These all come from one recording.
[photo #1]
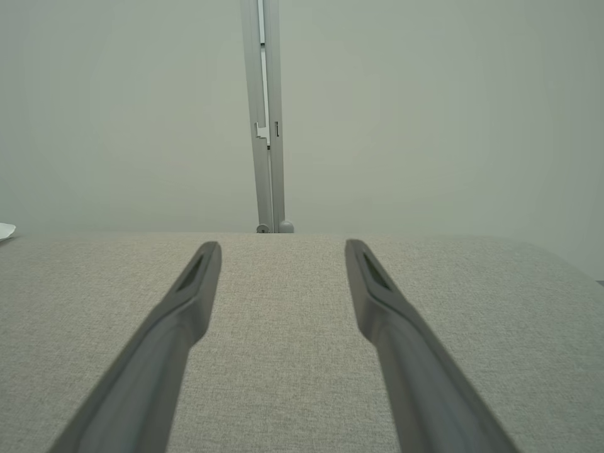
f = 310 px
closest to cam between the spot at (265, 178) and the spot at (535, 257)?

the spot at (535, 257)

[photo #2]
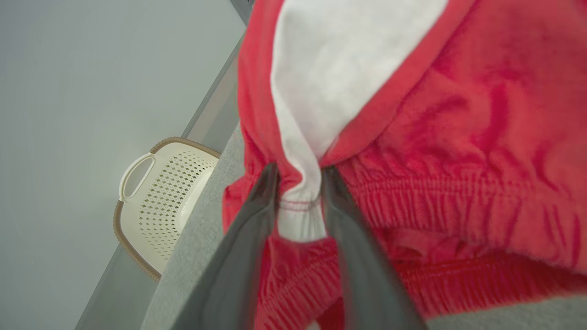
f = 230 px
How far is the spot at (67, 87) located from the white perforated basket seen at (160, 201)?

about 27 cm

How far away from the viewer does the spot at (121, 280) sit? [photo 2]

about 56 cm

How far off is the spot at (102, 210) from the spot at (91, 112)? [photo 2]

about 24 cm

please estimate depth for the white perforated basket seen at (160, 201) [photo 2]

about 49 cm

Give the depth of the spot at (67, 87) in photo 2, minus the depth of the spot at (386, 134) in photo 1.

-33 cm

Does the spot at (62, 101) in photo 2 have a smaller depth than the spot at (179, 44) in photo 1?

yes

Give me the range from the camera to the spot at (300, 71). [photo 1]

about 65 cm

